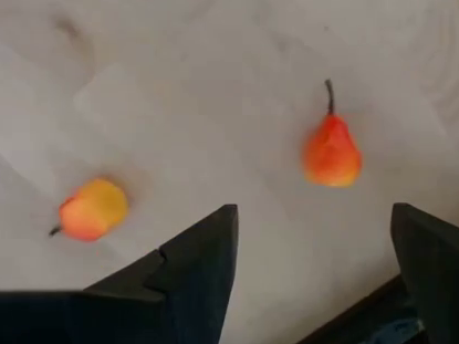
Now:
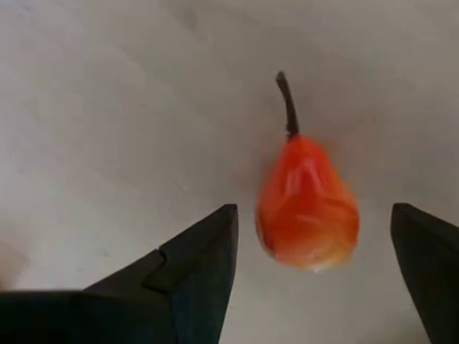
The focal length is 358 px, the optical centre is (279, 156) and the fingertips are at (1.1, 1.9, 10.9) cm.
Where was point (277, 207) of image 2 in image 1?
[318, 150]
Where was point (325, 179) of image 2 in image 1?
[347, 134]
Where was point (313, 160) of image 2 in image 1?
[341, 126]
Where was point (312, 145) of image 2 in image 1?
[340, 118]
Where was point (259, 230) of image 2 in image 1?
[304, 161]
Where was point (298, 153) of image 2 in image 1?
[333, 121]
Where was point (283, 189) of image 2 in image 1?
[325, 140]
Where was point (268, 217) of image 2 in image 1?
[312, 152]
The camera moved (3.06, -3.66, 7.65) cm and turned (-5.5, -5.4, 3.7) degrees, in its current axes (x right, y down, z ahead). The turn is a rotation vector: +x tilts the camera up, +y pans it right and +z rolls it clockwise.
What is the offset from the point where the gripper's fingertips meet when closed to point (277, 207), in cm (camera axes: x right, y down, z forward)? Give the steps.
Same point in image 1: (318, 150)
Lens distortion: small
Without the rotation = (318, 150) rotated by (5.5, 5.4, -3.7) degrees = (351, 111)
Parallax in y = 111 - 207 = -96 px
Pixels from centre = 111 - 156 = -45 px
Depth = (focal length * move down - pixels from centre * move ahead) / parallax = (358 * (-3.66) - (-45) * 7.65) / (-96) = (-1310.28 - (-344.25)) / (-96) = -966.03 / (-96) = 10.1 cm
Right of the camera = (x - centre x) * depth / focal length = (277 - 279) * 10.1 / 358 = -0.1 cm
Down from the camera = (y - centre y) * depth / focal length = (207 - 156) * 10.1 / 358 = 1.4 cm
From the fingertips = (right, down, depth) - fingertips = (-0.1, 1.4, 10.1) - (1.1, 1.9, 10.9) = (-1.2, -0.5, -0.8) cm
Between the fingers? yes
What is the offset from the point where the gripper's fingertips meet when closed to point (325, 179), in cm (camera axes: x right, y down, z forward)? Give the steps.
Same point in image 1: (347, 134)
Lens distortion: small
Without the rotation = (347, 134) rotated by (5.5, 5.4, -3.7) degrees = (381, 93)
Parallax in y = 93 - 179 = -86 px
Pixels from centre = 93 - 156 = -63 px
Depth = (focal length * move down - pixels from centre * move ahead) / parallax = (358 * (-3.66) - (-63) * 7.65) / (-86) = (-1310.28 - (-481.95)) / (-86) = -828.33 / (-86) = 9.6 cm
Right of the camera = (x - centre x) * depth / focal length = (325 - 279) * 9.6 / 358 = 1.2 cm
Down from the camera = (y - centre y) * depth / focal length = (179 - 156) * 9.6 / 358 = 0.6 cm
From the fingertips = (right, down, depth) - fingertips = (1.2, 0.6, 9.6) - (1.1, 1.9, 10.9) = (0.1, -1.3, -1.3) cm
Between the fingers? maybe
